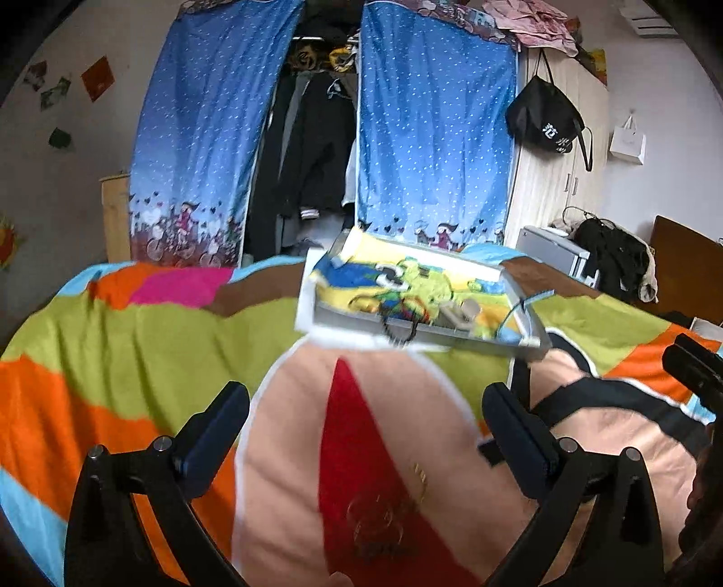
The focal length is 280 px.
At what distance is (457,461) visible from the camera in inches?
10.60

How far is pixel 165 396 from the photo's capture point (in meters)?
0.259

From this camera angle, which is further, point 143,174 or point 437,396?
point 143,174

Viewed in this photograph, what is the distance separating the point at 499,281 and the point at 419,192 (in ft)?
2.022

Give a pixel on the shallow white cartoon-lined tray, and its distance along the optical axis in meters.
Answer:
(362, 322), 0.327 meters

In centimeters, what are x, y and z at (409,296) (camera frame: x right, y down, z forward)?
(7.3, -1.2, 43.2)

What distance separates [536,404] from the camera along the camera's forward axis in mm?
313

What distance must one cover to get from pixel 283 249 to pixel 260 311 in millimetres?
839

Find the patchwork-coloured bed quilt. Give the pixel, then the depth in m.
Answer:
(136, 343), 0.301 m

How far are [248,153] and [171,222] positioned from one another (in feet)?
1.457

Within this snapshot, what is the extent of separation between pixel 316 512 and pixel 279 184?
1.004 metres

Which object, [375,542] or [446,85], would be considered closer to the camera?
[375,542]

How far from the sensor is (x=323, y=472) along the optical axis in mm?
236

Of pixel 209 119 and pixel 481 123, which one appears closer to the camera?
pixel 209 119

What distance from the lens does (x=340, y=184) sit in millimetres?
1069

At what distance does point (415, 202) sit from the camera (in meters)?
1.024

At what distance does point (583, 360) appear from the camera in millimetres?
386

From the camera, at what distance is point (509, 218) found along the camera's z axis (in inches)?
43.72

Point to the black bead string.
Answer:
[398,332]

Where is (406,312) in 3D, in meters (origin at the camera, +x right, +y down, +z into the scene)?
(0.061, 0.012, 0.393)
